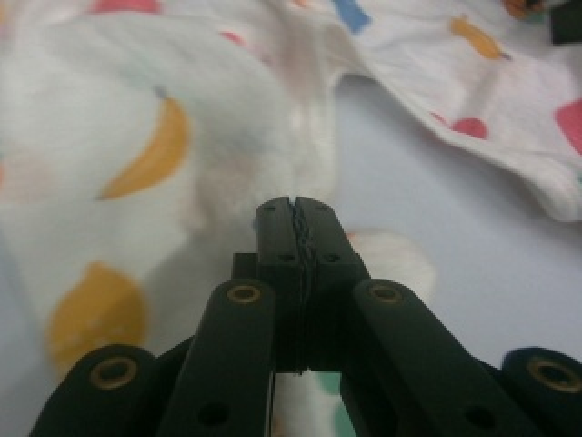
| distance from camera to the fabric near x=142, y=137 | 138 millimeters. |
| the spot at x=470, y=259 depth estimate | 156 millimeters. |
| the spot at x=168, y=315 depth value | 108 millimeters. |
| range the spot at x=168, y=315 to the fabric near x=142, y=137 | 66 millimeters. |
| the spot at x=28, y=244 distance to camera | 116 millimeters. |
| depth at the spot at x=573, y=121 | 172 millimeters. |
